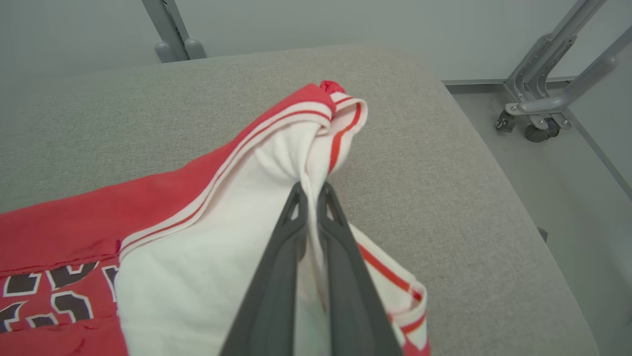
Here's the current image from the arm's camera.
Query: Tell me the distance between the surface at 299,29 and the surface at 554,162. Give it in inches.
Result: 30.5 inches.
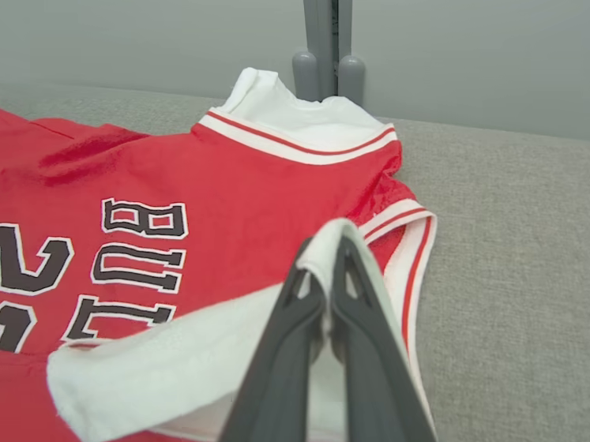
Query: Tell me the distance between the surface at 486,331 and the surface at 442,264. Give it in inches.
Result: 1.7 inches.
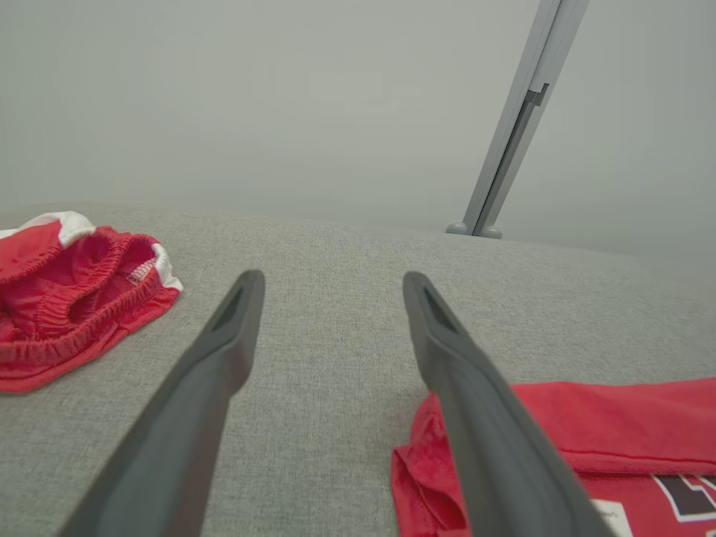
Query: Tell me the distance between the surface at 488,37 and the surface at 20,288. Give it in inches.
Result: 24.2 inches.
